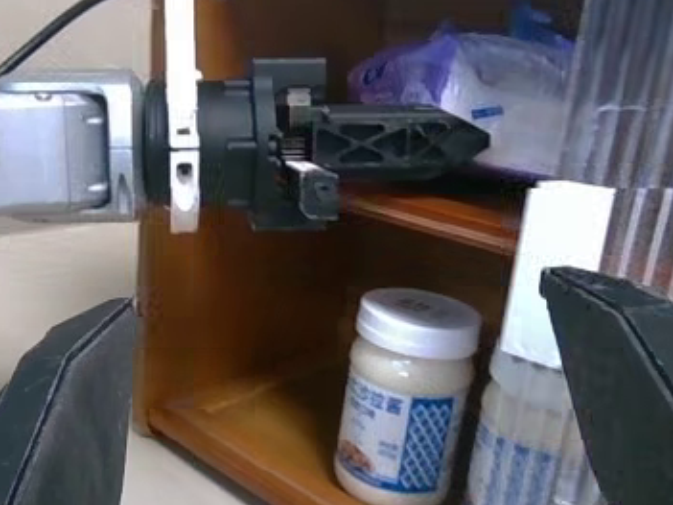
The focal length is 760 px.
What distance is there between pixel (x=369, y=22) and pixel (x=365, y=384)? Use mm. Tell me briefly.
From pixel (x=369, y=22) to pixel (x=365, y=384) it is 228 millimetres.

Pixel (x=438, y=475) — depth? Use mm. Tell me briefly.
Relative to the camera, pixel (x=438, y=475) sits at a depth of 335 millimetres.

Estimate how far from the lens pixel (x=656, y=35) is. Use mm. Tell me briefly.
Along the camera's viewing axis, pixel (x=656, y=35) is 230 millimetres out.

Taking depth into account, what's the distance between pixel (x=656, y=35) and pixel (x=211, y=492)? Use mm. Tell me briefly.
As the crow flies, pixel (x=656, y=35) to pixel (x=211, y=492) is 279 millimetres.

